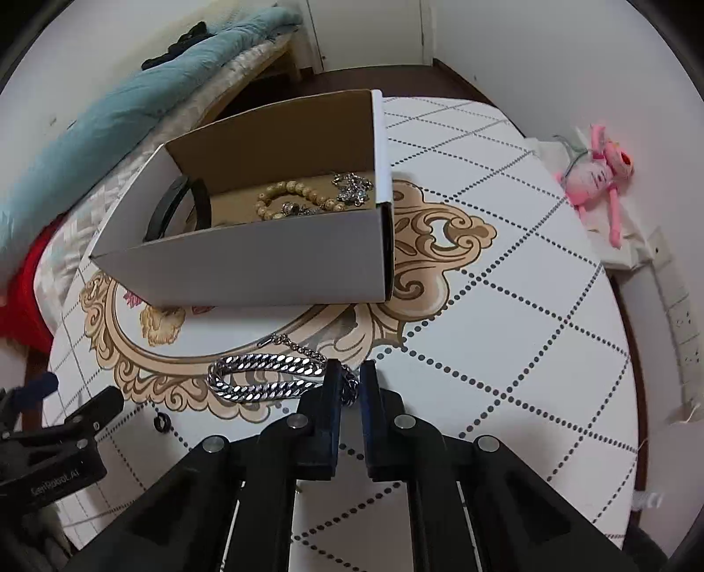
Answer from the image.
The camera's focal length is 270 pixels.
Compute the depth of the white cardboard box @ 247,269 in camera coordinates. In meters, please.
0.119

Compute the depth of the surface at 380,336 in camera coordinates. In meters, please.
0.138

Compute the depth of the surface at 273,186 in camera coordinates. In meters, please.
0.192

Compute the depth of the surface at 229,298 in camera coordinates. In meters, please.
0.147

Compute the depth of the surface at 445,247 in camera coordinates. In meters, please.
0.157

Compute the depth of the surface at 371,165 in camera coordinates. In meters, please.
0.190

